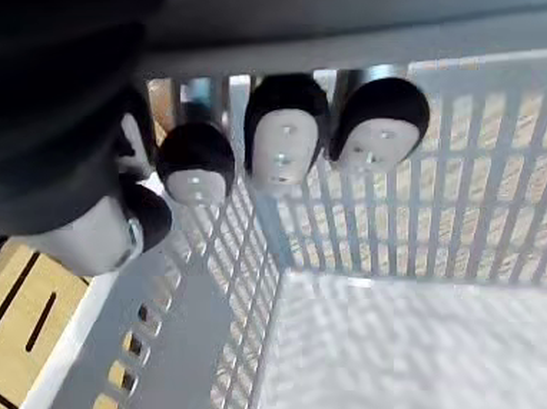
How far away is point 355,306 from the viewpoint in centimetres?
36.0

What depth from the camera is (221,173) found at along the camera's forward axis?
0.096 metres

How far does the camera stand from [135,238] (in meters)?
0.095

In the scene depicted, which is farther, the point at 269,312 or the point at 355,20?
the point at 269,312

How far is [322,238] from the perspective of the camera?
354 millimetres

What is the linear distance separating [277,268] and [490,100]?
0.209m

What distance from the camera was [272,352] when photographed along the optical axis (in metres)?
0.346

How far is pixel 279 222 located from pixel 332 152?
9.82 inches

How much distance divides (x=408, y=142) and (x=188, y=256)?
167 millimetres

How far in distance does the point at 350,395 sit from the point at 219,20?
0.308 metres

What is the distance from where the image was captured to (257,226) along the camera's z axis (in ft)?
1.119

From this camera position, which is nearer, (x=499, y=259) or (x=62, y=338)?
(x=62, y=338)

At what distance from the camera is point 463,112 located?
0.245 metres

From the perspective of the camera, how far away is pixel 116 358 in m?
0.171

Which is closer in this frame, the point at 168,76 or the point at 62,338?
the point at 168,76

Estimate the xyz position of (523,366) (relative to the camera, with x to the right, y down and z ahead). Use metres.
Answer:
(0.158, 0.105, 0.311)

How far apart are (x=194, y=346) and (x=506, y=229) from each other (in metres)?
0.212

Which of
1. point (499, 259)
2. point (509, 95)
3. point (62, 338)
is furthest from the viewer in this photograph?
point (499, 259)

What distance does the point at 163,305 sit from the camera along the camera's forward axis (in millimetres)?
210

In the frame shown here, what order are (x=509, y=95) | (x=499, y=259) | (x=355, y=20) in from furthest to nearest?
1. (x=499, y=259)
2. (x=509, y=95)
3. (x=355, y=20)

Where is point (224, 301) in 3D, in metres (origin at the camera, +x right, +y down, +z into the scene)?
(-0.032, 0.062, 0.277)

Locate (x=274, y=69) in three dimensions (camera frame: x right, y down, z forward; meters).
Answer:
(0.000, -0.022, 0.071)

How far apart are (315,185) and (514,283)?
160 mm
